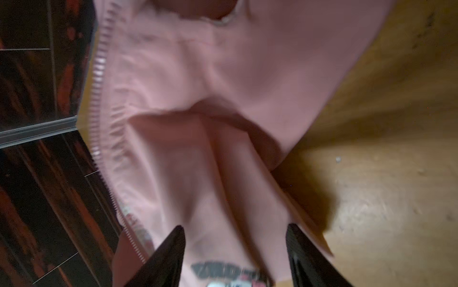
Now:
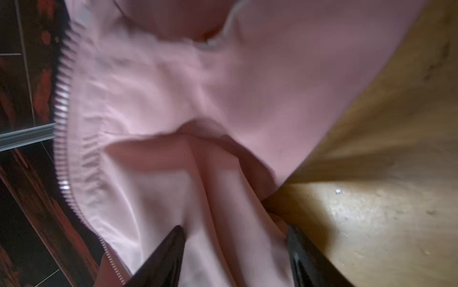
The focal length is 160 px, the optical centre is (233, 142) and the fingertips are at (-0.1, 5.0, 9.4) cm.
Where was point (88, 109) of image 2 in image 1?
[118, 81]
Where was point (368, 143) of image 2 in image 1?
[365, 111]
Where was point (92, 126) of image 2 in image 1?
[120, 97]
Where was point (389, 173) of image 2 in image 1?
[383, 138]
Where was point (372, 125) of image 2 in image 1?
[368, 93]
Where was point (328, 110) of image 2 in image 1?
[326, 80]
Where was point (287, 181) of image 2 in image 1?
[292, 151]
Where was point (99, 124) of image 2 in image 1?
[125, 96]
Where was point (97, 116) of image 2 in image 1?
[125, 88]
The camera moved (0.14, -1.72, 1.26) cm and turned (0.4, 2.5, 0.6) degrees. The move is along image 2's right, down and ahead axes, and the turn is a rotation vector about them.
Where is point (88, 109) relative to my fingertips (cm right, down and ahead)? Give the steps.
Same point in image 1: (118, 81)
Lens distortion: small
Corrected for the turn = (118, 81) rotated by (-0.4, -2.5, -0.6) degrees = (107, 82)
Parallax in y = 82 - 109 = -27 px
Pixels from centre = 82 - 142 = -60 px
Depth = (focal length · move down - pixels from centre · move ahead) / parallax = (160 · (-1.72) - (-60) · 1.26) / (-27) = (-275.2 - (-75.6)) / (-27) = -199.6 / (-27) = 7.4 cm
Right of the camera = (x - centre x) · depth / focal length = (88 - 233) · 7.4 / 160 = -6.7 cm
Down from the camera = (y - centre y) · depth / focal length = (109 - 142) · 7.4 / 160 = -1.5 cm
Offset = (right, down, depth) - fingertips = (-6.7, -1.5, 7.4) - (-0.1, 5.0, 9.4) = (-6.6, -6.5, -2.0) cm
Is that point where the fingertips would close? no
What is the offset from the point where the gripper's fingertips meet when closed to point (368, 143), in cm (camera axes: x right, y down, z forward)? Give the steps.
Same point in image 1: (365, 111)
Lens distortion: small
Corrected for the turn = (365, 111) rotated by (-0.4, -2.5, -0.6) degrees = (353, 112)
Parallax in y = 112 - 143 = -31 px
Pixels from centre = 112 - 142 = -30 px
Depth = (focal length · move down - pixels from centre · move ahead) / parallax = (160 · (-1.72) - (-30) · 1.26) / (-31) = (-275.2 - (-37.8)) / (-31) = -237.4 / (-31) = 7.7 cm
Right of the camera = (x - centre x) · depth / focal length = (368 - 233) · 7.7 / 160 = 6.5 cm
Down from the camera = (y - centre y) · depth / focal length = (143 - 142) · 7.7 / 160 = 0.0 cm
Offset = (right, down, depth) - fingertips = (6.5, 0.0, 7.7) - (-0.1, 5.0, 9.4) = (6.6, -5.0, -1.7) cm
Is that point where the fingertips would close? no
